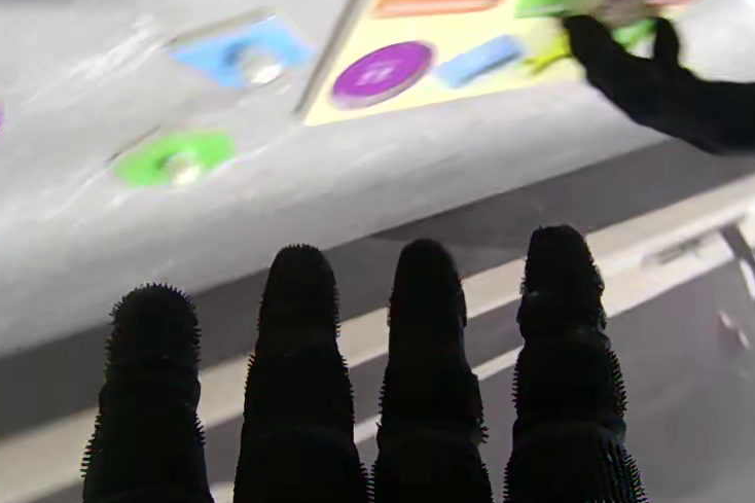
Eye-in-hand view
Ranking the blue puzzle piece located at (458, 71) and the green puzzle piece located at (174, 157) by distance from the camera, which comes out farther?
blue puzzle piece
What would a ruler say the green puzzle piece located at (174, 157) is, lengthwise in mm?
47
